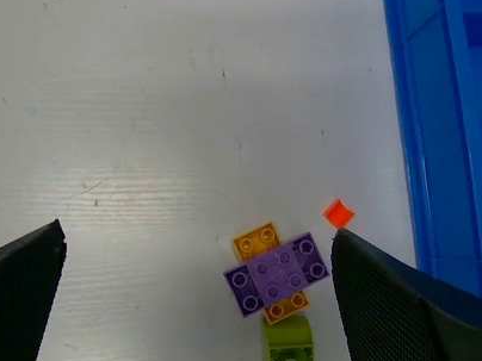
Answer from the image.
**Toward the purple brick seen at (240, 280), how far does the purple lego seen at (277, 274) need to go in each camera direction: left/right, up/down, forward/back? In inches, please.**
0.9 inches to the left, then 0.1 inches down, then 0.0 inches back.

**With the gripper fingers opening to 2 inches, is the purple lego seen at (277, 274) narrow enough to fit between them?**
Yep.

